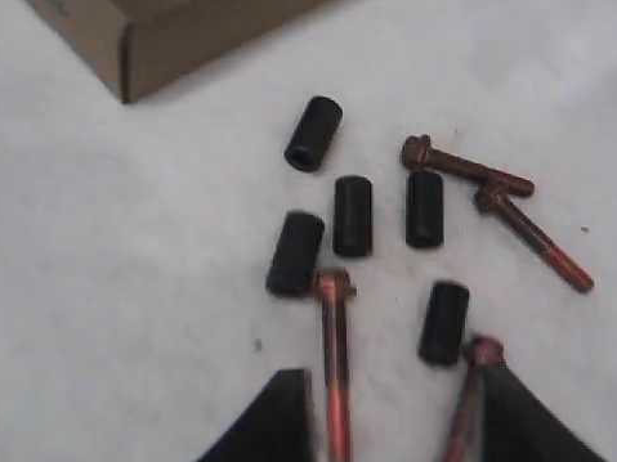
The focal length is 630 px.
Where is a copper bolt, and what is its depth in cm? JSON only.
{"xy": [492, 198], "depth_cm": 30.1}
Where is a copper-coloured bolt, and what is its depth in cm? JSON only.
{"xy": [335, 288], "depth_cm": 26.0}
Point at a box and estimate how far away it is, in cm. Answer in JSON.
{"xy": [146, 21], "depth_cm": 24.2}
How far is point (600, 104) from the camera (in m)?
0.370
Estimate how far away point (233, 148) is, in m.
0.280
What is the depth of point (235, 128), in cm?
28.5
